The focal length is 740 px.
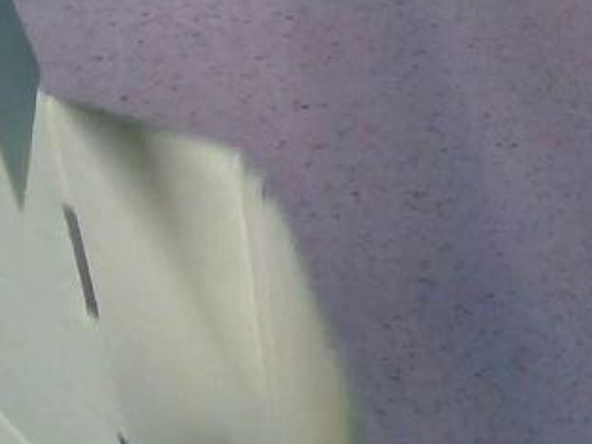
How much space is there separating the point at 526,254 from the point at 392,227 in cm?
9.0

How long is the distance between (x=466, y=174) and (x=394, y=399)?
0.152 meters

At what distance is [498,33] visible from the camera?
512 mm

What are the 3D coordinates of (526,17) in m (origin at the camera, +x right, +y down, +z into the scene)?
(0.168, -0.148, 0.524)

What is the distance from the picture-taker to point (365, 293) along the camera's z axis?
0.415m

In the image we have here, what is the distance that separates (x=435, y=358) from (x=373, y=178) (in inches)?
4.41

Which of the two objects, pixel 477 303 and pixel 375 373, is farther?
pixel 477 303

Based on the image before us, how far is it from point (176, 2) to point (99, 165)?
1.221 feet

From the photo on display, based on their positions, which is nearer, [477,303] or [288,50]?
[477,303]

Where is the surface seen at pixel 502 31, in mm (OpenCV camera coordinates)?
(146, -135, 514)

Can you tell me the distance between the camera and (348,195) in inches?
17.10

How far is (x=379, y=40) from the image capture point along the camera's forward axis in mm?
482

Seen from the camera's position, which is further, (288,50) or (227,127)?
(288,50)

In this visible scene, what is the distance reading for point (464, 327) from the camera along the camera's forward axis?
1.384ft

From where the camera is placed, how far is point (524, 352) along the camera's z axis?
1.397ft

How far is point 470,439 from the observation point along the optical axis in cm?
39.8

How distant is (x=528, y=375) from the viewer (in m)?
0.421
